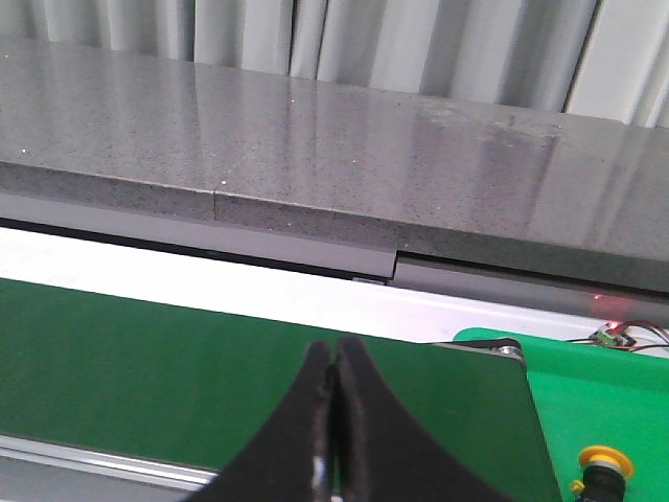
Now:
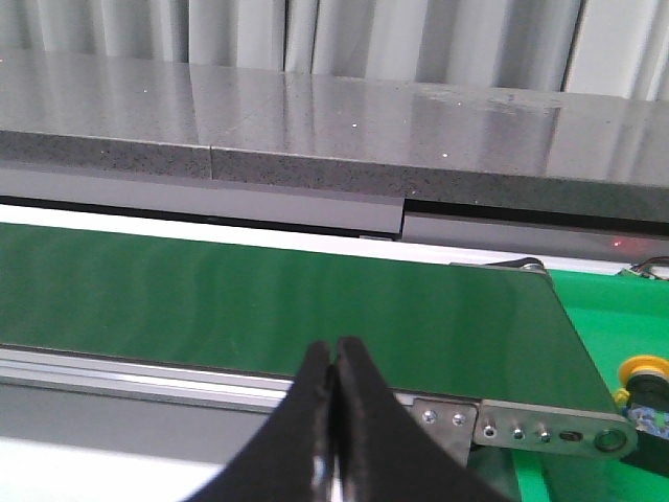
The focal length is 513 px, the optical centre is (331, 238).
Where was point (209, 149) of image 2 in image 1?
[212, 193]
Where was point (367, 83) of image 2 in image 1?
[371, 95]
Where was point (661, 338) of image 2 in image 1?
[624, 411]
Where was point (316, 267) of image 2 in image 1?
[308, 344]
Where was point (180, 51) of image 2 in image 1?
[185, 46]
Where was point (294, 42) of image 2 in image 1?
[300, 47]
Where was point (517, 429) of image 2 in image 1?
out of view
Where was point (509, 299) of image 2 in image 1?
[484, 390]
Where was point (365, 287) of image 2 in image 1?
hidden
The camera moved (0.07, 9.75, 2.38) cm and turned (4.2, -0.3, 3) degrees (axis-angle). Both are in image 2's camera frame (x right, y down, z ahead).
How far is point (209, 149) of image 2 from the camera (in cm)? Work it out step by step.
Match in image 1: (212, 193)
Lens distortion: small
With the camera's turn undone = (212, 193) rotated by (-4.2, 0.3, -3) degrees = (214, 237)
Shift in y = 237 - 149 = 88 px
Pixels from centre = 237 - 238 = -1 px
Depth = (focal length * move down - pixels from centre * move ahead) / shift = (513 * 9.75 - (-1) * 2.38) / 88 = (5001.75 - (-2.38)) / 88 = 5004.13 / 88 = 56.9 cm
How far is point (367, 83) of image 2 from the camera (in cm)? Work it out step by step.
Match in image 1: (371, 95)
Lens distortion: small
With the camera's turn undone = (371, 95) rotated by (-4.2, 0.3, -3) degrees = (367, 133)
Shift in y = 133 - 83 = 50 px
Pixels from centre = 133 - 238 = -105 px
Depth = (focal length * move down - pixels from centre * move ahead) / shift = (513 * 9.75 - (-105) * 2.38) / 50 = (5001.75 - (-249.9)) / 50 = 5251.65 / 50 = 105.0 cm
